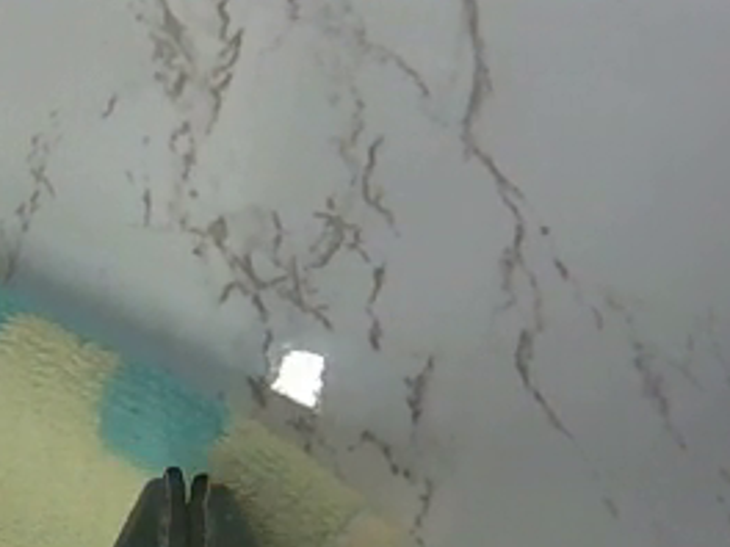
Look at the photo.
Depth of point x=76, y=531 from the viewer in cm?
16.8 cm
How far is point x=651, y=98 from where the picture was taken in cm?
15.1 cm
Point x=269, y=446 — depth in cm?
15.9 cm
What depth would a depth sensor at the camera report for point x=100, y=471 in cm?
16.4 cm
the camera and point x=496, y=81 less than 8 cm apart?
Nope
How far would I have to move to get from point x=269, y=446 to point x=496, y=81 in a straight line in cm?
6.1 cm
